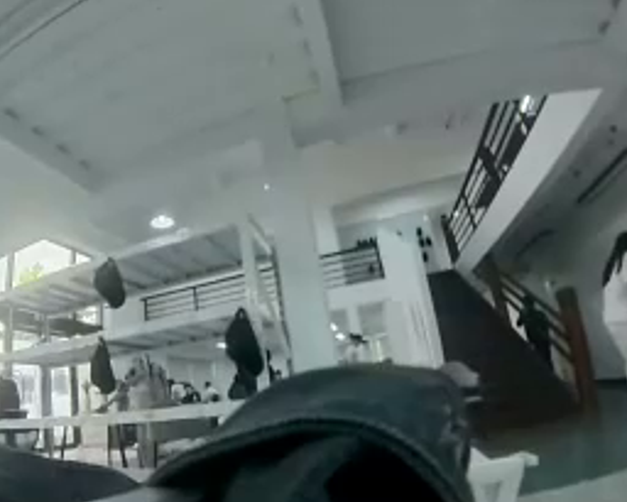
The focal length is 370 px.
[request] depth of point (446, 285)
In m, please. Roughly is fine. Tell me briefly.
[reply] Point (446, 285) is at a depth of 6.80 metres.
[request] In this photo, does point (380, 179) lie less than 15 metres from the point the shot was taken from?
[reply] Yes
